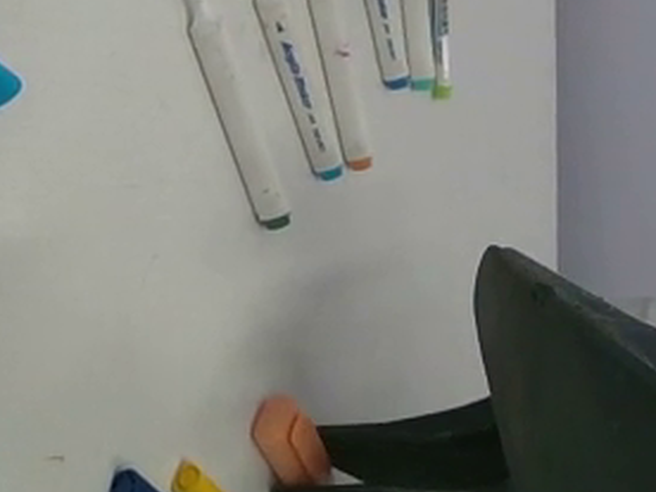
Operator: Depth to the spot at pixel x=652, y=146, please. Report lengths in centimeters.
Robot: approx. 80.7 centimeters
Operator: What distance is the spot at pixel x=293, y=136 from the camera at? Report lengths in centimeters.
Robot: approx. 40.0 centimeters
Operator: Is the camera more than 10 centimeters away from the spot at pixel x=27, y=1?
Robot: yep
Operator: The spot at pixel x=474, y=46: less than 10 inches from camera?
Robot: nope
